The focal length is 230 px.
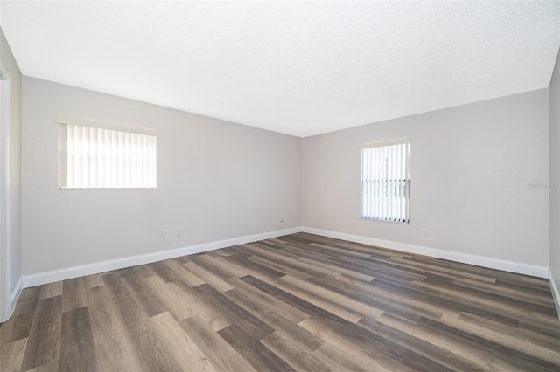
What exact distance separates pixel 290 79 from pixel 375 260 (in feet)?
9.97

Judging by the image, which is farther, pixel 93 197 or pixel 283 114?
pixel 283 114

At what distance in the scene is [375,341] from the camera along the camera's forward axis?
1.79 m

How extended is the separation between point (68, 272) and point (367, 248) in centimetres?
466

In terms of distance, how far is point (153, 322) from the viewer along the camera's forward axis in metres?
2.05

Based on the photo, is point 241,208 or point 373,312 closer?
point 373,312

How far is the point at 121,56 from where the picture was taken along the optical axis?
231 centimetres

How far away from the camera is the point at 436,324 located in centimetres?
201

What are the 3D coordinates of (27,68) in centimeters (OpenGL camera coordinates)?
(-283, 132, -257)

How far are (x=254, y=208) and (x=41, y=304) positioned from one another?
3.41m

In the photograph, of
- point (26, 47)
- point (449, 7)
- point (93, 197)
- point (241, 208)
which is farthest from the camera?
point (241, 208)

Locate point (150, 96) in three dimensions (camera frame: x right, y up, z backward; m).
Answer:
(-1.89, 1.31, -3.37)

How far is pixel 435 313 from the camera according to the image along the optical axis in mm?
2189

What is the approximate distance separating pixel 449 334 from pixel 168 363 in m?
2.15

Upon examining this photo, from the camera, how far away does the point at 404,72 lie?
2.60 metres

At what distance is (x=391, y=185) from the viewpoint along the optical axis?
4453 mm

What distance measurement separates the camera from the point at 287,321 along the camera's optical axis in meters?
2.05

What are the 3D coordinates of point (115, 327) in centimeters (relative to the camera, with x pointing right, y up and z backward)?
(-142, -122, -199)

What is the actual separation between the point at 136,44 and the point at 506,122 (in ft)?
15.5

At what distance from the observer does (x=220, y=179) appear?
4516 mm

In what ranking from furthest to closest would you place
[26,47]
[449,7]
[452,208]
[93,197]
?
1. [452,208]
2. [93,197]
3. [26,47]
4. [449,7]

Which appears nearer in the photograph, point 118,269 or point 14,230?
point 14,230

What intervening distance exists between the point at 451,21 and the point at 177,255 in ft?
14.7
